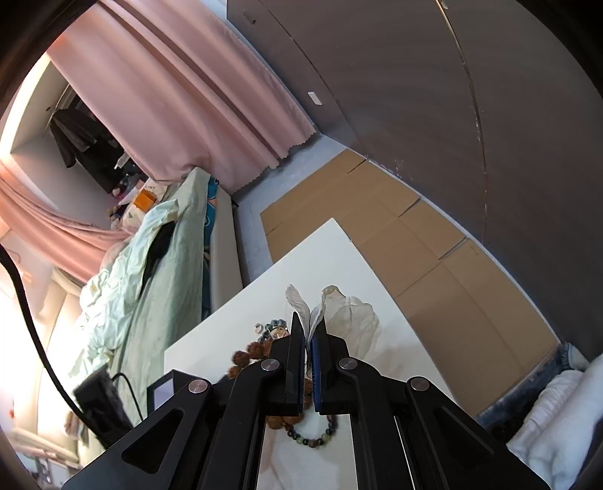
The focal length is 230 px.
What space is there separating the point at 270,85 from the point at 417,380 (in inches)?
65.34

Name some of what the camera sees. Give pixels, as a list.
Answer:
- sheer cream organza pouch [347, 316]

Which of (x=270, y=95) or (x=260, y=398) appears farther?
(x=270, y=95)

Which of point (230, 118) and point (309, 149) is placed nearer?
point (230, 118)

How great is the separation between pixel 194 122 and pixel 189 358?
1.443m

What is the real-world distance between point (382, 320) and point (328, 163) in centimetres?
126.3

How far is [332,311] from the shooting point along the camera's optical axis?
0.125 meters

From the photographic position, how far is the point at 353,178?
1.089 meters

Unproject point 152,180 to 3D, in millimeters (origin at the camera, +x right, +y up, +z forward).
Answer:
(-1037, 536, 1266)

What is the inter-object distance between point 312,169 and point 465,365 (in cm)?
130.3

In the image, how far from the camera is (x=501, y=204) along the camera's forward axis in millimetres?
383

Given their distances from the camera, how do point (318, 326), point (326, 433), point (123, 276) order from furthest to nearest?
point (123, 276)
point (326, 433)
point (318, 326)

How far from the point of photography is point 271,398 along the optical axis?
0.219 ft

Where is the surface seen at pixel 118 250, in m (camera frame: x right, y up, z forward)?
(-1.451, 0.075, 1.375)

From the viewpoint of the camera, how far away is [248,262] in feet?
3.988

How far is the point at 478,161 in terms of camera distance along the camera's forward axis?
1.244 ft

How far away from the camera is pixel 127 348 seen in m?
0.571

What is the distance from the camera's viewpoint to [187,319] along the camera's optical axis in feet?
1.821
